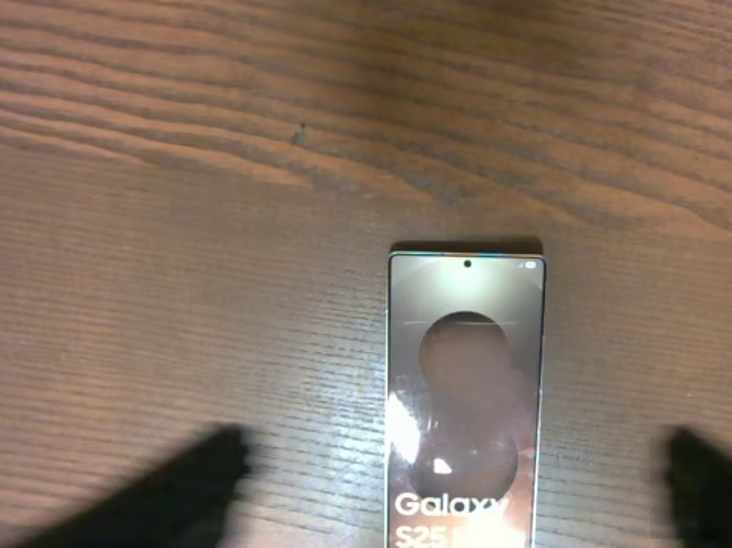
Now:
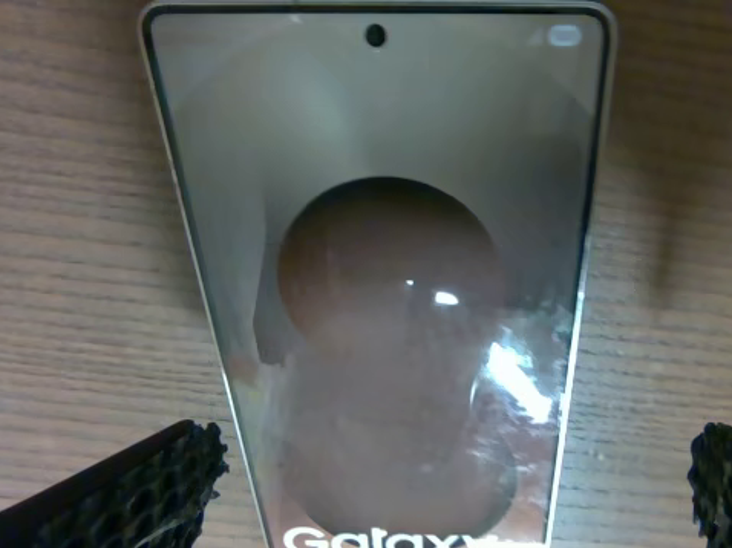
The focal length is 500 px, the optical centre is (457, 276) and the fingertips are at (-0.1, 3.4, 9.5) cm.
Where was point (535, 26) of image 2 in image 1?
[520, 262]
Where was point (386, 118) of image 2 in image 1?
[468, 291]
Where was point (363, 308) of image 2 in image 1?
[452, 366]
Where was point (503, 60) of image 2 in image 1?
[509, 273]
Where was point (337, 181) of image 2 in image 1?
[448, 312]
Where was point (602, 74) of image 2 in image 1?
[544, 277]
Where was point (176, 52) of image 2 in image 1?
[398, 267]
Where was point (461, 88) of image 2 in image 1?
[495, 281]
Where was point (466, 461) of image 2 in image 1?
[493, 448]
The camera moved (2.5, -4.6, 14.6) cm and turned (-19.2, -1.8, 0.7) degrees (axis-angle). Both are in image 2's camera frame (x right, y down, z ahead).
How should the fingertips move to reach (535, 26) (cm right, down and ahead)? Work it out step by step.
In image 1: (520, 262)
Lens distortion: small
With the camera's turn undone = (520, 262) rotated by (19.2, 1.8, -0.7) degrees = (540, 85)
Disparity in y = 85 - 26 = 59 px
Pixels from centre = 85 - 276 = -191 px
Depth = (focal length * move down - pixels from centre * move ahead) / disparity = (500 * (-4.6) - (-191) * 14.6) / 59 = (-2300 - (-2788.6)) / 59 = 488.6 / 59 = 8.3 cm
Right of the camera = (x - centre x) * depth / focal length = (535 - 457) * 8.3 / 500 = 1.3 cm
Down from the camera = (y - centre y) * depth / focal length = (26 - 276) * 8.3 / 500 = -4.2 cm
From the fingertips = (right, down, depth) - fingertips = (1.3, -4.2, 8.3) - (-0.1, 3.4, 9.5) = (1.4, -7.6, -1.2) cm
Between the fingers? no
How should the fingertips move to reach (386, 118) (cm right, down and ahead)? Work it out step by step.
In image 1: (468, 291)
Lens distortion: small
With the camera's turn undone = (468, 291) rotated by (19.2, 1.8, -0.7) degrees = (484, 118)
Disparity in x = 484 - 386 = 98 px
Pixels from centre = 484 - 457 = 27 px
Depth = (focal length * move right - pixels from centre * move ahead) / disparity = (500 * 2.5 - 27 * 14.6) / 98 = (1250 - 394.2) / 98 = 855.8 / 98 = 8.7 cm
Right of the camera = (x - centre x) * depth / focal length = (386 - 457) * 8.7 / 500 = -1.2 cm
Down from the camera = (y - centre y) * depth / focal length = (118 - 276) * 8.7 / 500 = -2.7 cm
From the fingertips = (right, down, depth) - fingertips = (-1.2, -2.7, 8.7) - (-0.1, 3.4, 9.5) = (-1.1, -6.1, -0.8) cm
Between the fingers? no
